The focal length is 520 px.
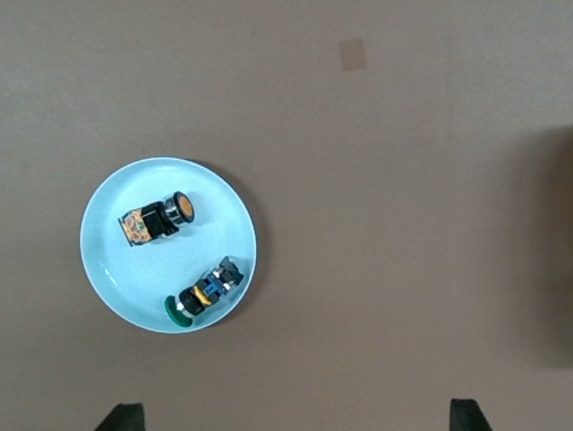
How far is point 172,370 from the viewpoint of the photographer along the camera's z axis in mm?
583

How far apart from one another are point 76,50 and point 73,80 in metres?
0.031

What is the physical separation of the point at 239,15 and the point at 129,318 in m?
0.332

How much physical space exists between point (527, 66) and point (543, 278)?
8.51 inches

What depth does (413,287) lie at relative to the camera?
0.534m

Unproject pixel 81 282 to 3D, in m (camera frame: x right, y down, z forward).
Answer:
(-0.222, 0.073, 0.584)

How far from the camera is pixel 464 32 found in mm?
492

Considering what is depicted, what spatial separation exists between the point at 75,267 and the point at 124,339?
95mm

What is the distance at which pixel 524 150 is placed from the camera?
49.9cm

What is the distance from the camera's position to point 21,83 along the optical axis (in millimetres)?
562

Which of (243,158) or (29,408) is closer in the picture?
(243,158)

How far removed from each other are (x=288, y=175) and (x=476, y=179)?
0.630 ft

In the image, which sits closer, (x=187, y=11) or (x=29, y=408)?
(x=187, y=11)

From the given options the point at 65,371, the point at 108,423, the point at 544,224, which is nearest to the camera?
the point at 108,423

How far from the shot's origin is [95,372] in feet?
1.956

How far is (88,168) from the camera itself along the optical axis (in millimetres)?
565

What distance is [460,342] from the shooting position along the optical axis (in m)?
0.534

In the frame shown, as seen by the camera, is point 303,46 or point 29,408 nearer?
point 303,46

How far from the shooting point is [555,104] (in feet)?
1.605

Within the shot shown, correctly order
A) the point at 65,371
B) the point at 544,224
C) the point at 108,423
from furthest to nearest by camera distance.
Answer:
1. the point at 65,371
2. the point at 544,224
3. the point at 108,423

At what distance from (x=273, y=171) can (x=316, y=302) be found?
0.145 m

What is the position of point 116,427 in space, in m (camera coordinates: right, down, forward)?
(-0.044, 0.055, 0.138)

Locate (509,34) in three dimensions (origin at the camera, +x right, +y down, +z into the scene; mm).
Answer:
(218, -178, 486)
